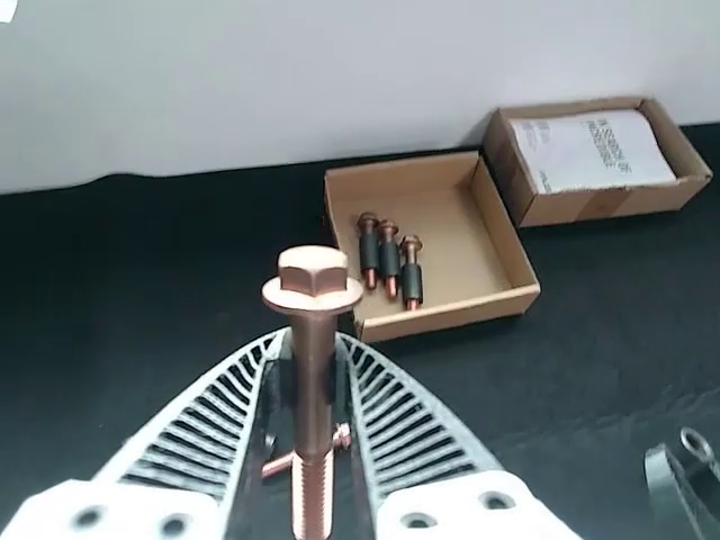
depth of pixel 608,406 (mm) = 419
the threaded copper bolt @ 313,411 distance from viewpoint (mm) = 125
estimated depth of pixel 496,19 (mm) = 404
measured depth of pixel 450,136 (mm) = 517
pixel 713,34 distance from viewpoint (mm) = 478
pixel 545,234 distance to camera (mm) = 503
